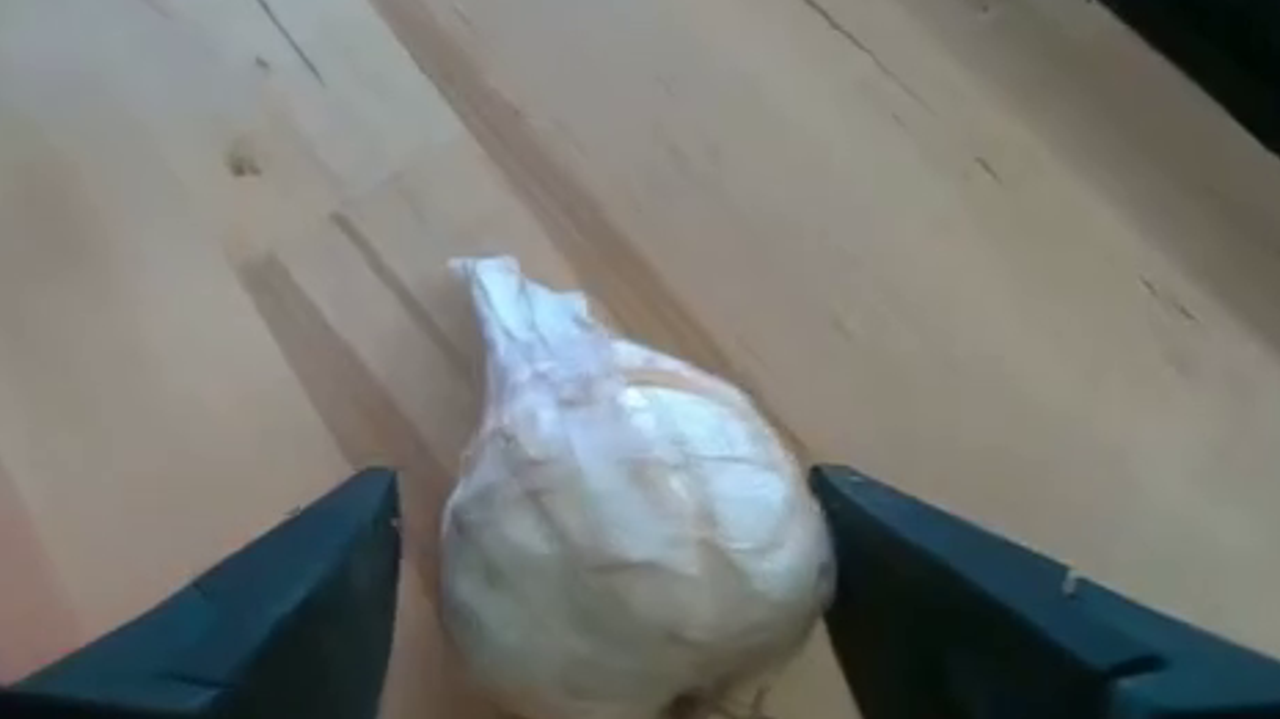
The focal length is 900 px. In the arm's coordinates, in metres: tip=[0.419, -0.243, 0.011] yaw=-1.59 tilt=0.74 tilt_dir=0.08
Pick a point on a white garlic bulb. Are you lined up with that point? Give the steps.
White garlic bulb: pixel (640, 574)
Where the gripper would land, going straight down: (625, 503)
Offset right in the picture ≈ 0.001 m
Offset up in the picture ≈ -0.012 m
Picture right, in the arm's axes = (cos(yaw), sin(yaw)) = (cos(-1.59), sin(-1.59)) = (-0.019, -1.000)
Picture up, in the arm's axes = (-sin(yaw), cos(yaw)) = (1.000, -0.019)
Move = offset right * picture right + offset up * picture up = 0.001 * (-0.019, -1.000) + (-0.012) * (1.000, -0.019) = (-0.012, -0.001) m
New position = tip + move = (0.419, -0.243) + (-0.012, -0.001) = (0.407, -0.244) m
Distance to move = sqrt((-0.012)^2 + (-0.001)^2) = 0.012 m
Lined up (within 0.02 m)? 0.012 < 0.02, so yes
